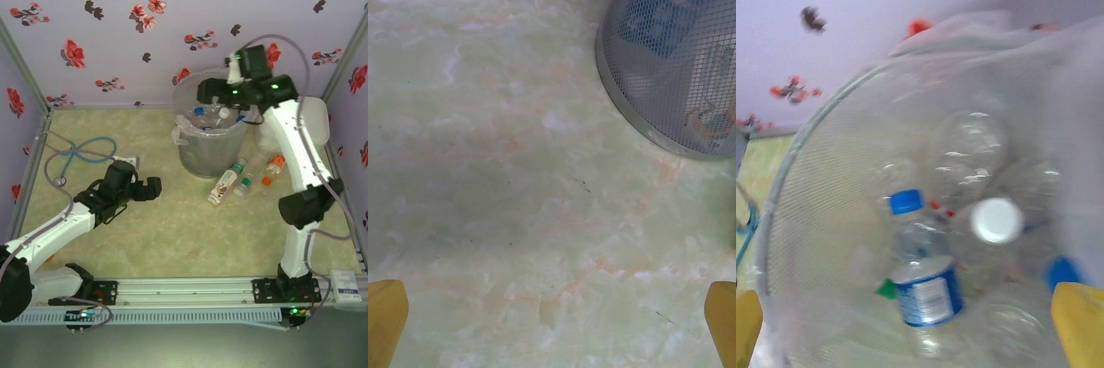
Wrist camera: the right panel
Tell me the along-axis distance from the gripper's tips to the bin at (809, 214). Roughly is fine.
Around 16 centimeters forward.
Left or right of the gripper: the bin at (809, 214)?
Left, judging by the image.
